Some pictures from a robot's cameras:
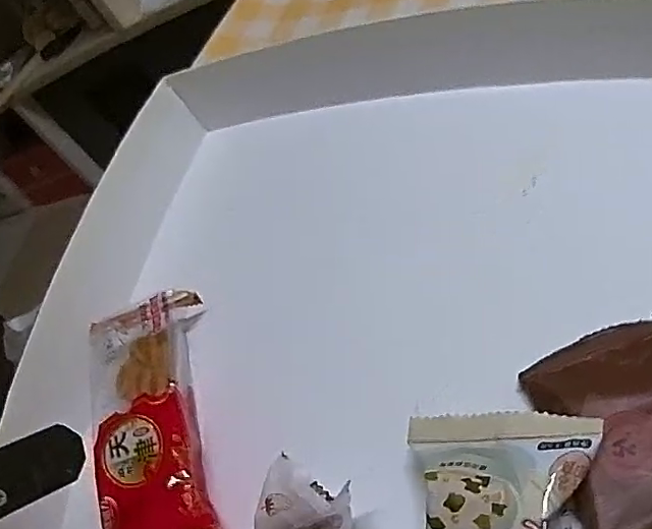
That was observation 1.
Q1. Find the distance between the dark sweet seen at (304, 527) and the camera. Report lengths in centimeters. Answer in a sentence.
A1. In this image, the depth of the dark sweet seen at (304, 527) is roughly 19.2 centimetres.

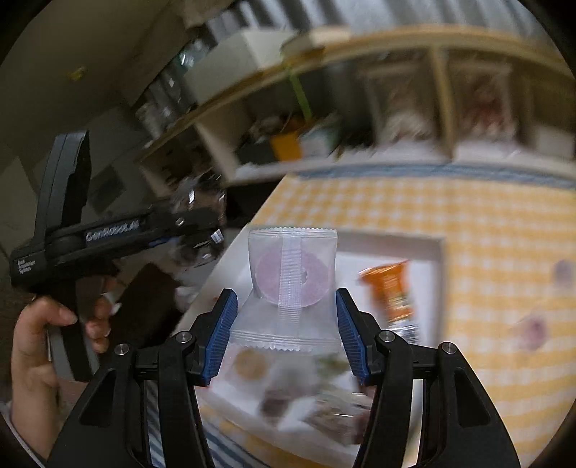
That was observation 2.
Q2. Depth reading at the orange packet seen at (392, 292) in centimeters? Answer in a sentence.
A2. The camera sees the orange packet seen at (392, 292) at a depth of 22.5 centimetres.

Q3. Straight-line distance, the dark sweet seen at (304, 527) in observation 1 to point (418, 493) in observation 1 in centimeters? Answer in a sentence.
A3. The distance separating the dark sweet seen at (304, 527) in observation 1 and point (418, 493) in observation 1 is roughly 4.4 centimetres.

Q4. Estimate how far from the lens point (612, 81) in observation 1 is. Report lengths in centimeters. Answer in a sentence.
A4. Along the camera's viewing axis, point (612, 81) in observation 1 is 27.4 centimetres out.

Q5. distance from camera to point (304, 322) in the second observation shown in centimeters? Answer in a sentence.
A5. From where the picture was taken, point (304, 322) in the second observation shown is about 11.4 centimetres away.

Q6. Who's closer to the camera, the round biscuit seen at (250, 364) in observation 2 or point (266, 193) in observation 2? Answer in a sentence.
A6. Comparing the round biscuit seen at (250, 364) in observation 2 and point (266, 193) in observation 2, the smaller distance from the camera belongs to the round biscuit seen at (250, 364) in observation 2.

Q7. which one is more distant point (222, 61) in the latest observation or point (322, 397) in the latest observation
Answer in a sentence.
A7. Measured from the camera, the farther of point (222, 61) in the latest observation and point (322, 397) in the latest observation is point (222, 61) in the latest observation.

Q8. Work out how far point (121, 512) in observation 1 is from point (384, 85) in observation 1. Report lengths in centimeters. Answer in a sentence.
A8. Going straight from point (121, 512) in observation 1 to point (384, 85) in observation 1 covers 24.6 centimetres.

